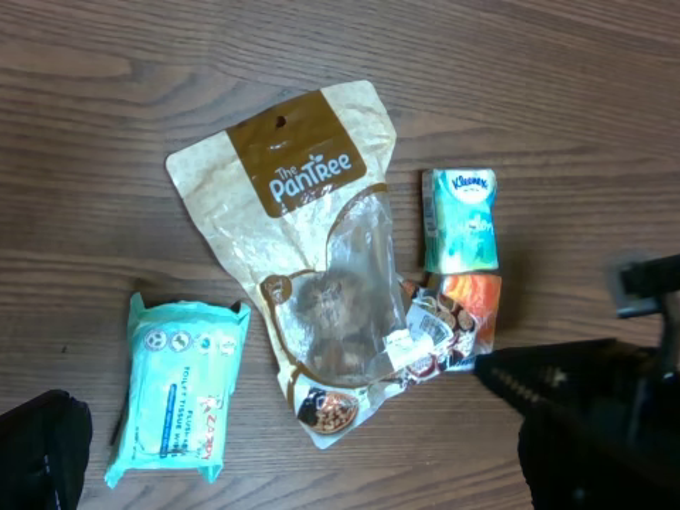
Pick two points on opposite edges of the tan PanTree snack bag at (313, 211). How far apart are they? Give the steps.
Actual size ≈ 19.0 cm
Edges: (262, 113), (396, 370)
Size in pixels = √((396 - 262)² + (370 - 113)²) = 290 px
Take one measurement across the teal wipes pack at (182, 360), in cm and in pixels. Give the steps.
Actual size ≈ 10.8 cm
Edges: (167, 467), (191, 302)
Size in pixels = √((191 - 167)² + (467 - 302)²) = 167 px
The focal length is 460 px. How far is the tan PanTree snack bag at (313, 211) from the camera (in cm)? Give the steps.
Depth = focal length · actual size / size in pixels = 460 · 19.0 / 290 = 30.1 cm
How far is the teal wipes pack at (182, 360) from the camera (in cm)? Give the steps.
Depth = focal length · actual size / size in pixels = 460 · 10.8 / 167 = 29.7 cm
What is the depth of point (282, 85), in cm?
30.8
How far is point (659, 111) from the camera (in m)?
0.403
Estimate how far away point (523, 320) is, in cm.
39.5
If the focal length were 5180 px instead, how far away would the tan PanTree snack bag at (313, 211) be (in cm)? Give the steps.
Depth = focal length · actual size / size in pixels = 5180 · 19.0 / 290 = 339.4 cm
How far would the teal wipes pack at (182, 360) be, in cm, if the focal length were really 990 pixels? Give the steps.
Depth = focal length · actual size / size in pixels = 990 · 10.8 / 167 = 64.0 cm
